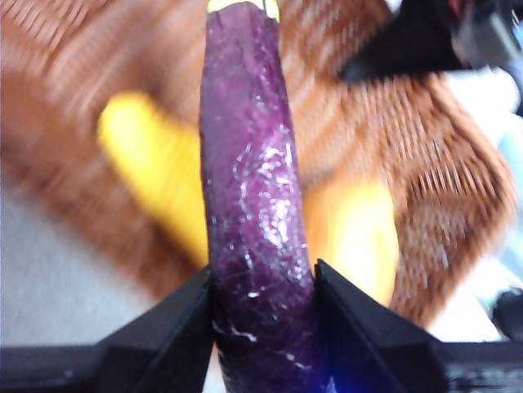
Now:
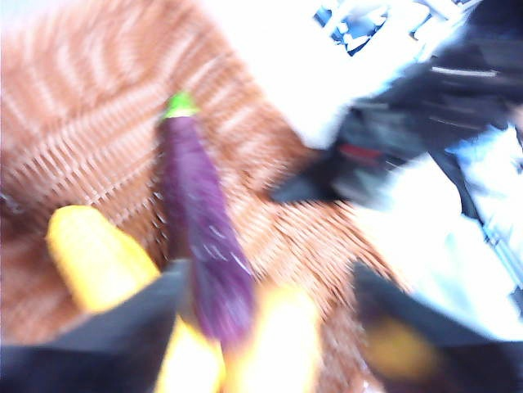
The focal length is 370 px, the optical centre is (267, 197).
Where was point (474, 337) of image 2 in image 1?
on the gripper
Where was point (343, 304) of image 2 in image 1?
[415, 209]
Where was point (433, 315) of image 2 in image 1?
on the gripper
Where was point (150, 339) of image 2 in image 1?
on the gripper
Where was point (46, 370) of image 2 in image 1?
on the gripper
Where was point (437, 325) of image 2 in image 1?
on the gripper
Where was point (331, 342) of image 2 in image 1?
on the gripper
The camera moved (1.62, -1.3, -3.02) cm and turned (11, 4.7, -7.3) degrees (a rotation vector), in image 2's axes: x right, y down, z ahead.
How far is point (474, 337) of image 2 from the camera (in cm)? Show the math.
Match in image 1: it moves with the camera, so can't triangulate
Estimated depth ≈ 7.5 cm
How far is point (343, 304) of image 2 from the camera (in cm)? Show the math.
Match in image 1: (415, 209)
Lens distortion: small
Without the rotation = (415, 209) rotated by (-11, -4.7, 7.3) degrees = (377, 297)
Parallax in x = 377 − 343 = 34 px
Pixels from centre = 377 − 267 = 110 px
Depth = (focal length × move right − pixels from centre × move ahead) ÷ parallax = (370 × 1.62 − 110 × (-3.02)) ÷ 34 = (599.4 − (-332.2)) ÷ 34 = 931.6 ÷ 34 = 27.4 cm
